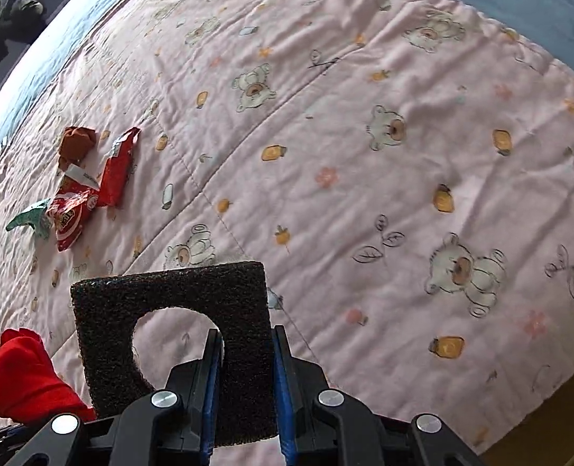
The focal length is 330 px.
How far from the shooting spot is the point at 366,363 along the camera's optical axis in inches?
8.13

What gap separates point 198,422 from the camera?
0.065m

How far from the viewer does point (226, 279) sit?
0.103 metres

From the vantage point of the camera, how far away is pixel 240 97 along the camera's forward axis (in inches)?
12.14

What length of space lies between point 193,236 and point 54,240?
28.0 centimetres

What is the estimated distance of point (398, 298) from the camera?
20.8cm

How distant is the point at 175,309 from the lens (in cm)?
27.5

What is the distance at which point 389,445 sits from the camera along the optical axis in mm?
62

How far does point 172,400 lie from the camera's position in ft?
0.227

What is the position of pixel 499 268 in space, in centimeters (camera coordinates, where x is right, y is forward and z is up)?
(14.5, 18.5, -2.0)

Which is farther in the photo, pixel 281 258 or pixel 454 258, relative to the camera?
pixel 281 258

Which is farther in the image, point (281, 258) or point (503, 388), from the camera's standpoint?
point (281, 258)

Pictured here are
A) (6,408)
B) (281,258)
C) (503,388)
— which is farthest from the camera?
(281,258)

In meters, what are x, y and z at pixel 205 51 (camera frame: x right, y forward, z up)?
(-0.094, 0.357, 0.233)

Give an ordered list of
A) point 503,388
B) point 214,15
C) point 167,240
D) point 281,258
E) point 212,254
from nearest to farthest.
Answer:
point 503,388, point 281,258, point 212,254, point 167,240, point 214,15

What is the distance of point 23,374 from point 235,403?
0.115 meters

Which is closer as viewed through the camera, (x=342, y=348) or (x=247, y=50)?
(x=342, y=348)

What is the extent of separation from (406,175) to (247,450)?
0.812ft

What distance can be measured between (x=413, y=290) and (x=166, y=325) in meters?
0.214

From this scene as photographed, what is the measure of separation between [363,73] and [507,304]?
0.714 feet

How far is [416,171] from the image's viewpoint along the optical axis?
0.225 metres

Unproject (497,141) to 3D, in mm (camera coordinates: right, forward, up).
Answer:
(163, 204, 72)

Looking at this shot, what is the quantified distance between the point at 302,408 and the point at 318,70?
11.40 inches
